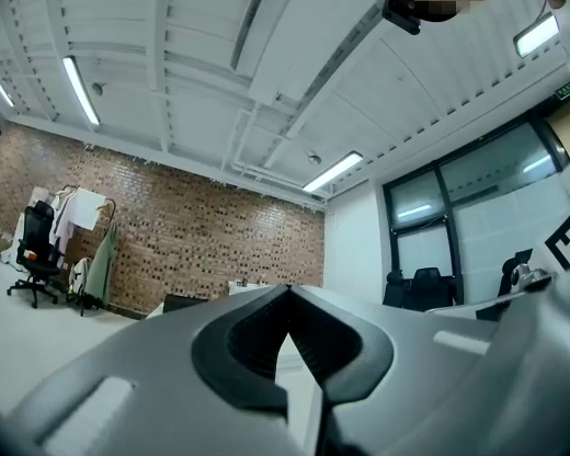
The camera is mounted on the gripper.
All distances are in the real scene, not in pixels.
(1) Compute the norm of the vector from pixel (200, 130) to pixel (207, 227).
Solution: roughly 1.53 metres
(2) Of pixel (226, 69) and pixel (214, 128), which is a longer way from the camera?
Solution: Pixel (214, 128) is further away.
(3) From the camera, how far is pixel (341, 248)?
Solution: That's 2.97 metres.
(4) If you measured straight from pixel (214, 128) to pixel (341, 248) with a ruler, what would you get?
Solution: 2.93 metres
(5) Can you tell how far pixel (200, 130) is from the camera?
Solution: The depth is 2.11 metres.
